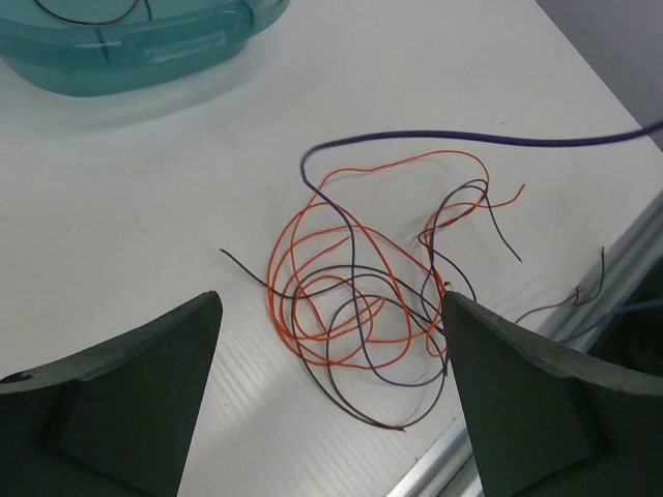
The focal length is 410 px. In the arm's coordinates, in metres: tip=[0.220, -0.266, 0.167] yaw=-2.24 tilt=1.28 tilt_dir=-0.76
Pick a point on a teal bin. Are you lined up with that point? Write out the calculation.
Teal bin: at (90, 54)
Spot straight below the gripper: (267, 357)
Gap right in the image ≈ -0.127 m
Gap up in the image ≈ 0.159 m
Image right, in the arm's axes = (cos(yaw), sin(yaw)) = (cos(-2.24), sin(-2.24)) = (-0.620, -0.784)
Image up, in the arm's axes = (-sin(yaw), cos(yaw)) = (0.784, -0.620)
Move = gap right · image right + gap up · image up = -0.127 · (-0.620, -0.784) + 0.159 · (0.784, -0.620) = (0.203, 0.001) m
Goal = tip + move = (0.220, -0.266) + (0.203, 0.001) = (0.423, -0.265) m
Length of the move = √(0.203² + 0.001²) = 0.203 m
Lined up (within 0.02 m)? 0.203 ≥ 0.02, so no
